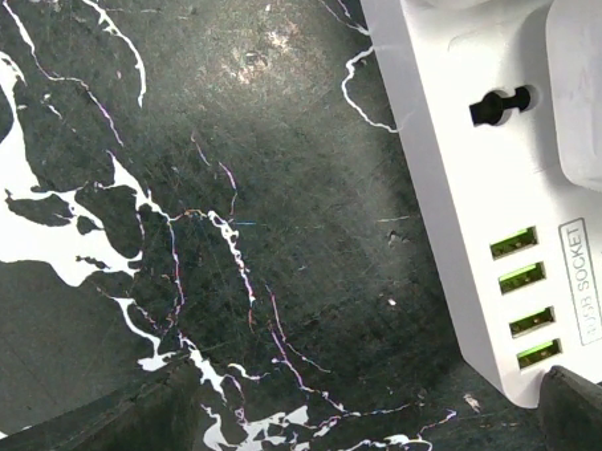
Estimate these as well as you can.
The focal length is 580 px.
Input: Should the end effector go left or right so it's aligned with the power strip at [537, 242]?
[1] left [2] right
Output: 2
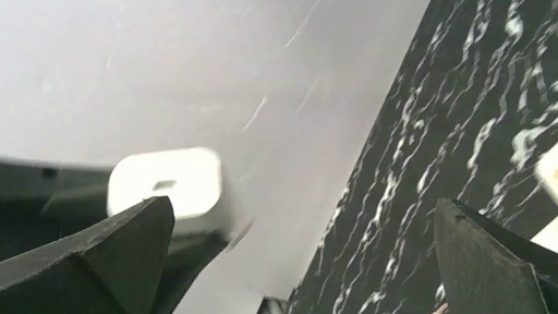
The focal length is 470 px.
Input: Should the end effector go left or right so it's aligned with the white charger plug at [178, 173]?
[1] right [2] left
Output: 2
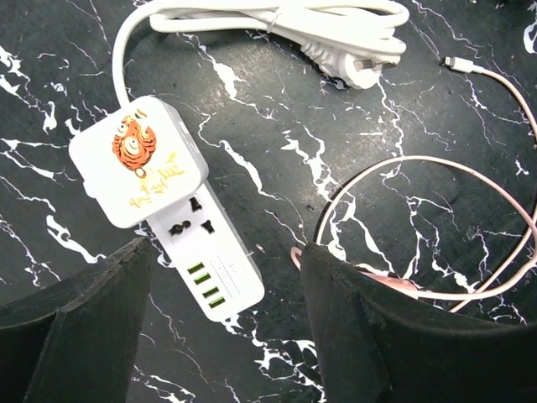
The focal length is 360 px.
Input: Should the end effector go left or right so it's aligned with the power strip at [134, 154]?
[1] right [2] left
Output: 2
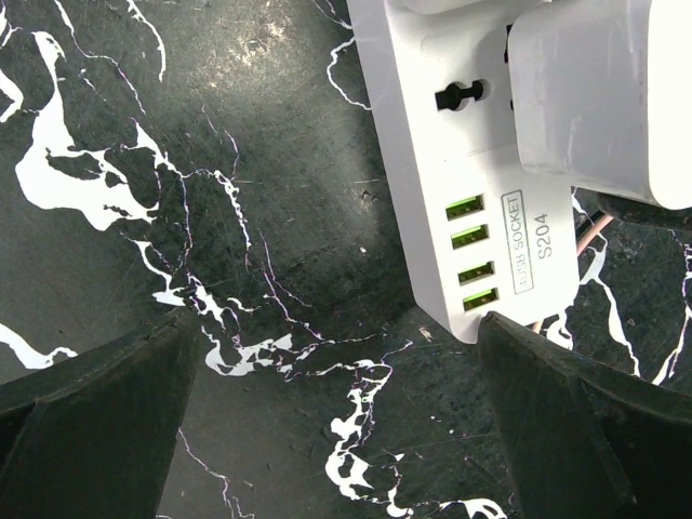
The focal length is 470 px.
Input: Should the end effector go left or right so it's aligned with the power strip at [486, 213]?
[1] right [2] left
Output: 1
